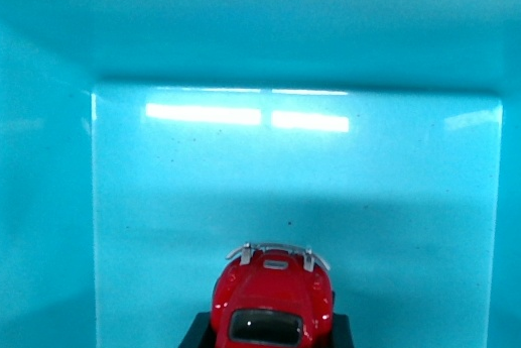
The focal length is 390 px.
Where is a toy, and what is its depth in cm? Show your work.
Position in the image: (269, 339)
Edge pixels: (216, 339), (327, 342)
Span in the image = √((327 − 216)² + (342 − 339)²) = 111 px
Physical span ≈ 3.8 cm
Distance = focal length × physical span / span in the image = 390 × 3.8 / 111 = 13.4 cm
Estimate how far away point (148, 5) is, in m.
0.116
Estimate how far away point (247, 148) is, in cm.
20.6
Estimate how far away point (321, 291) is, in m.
0.140
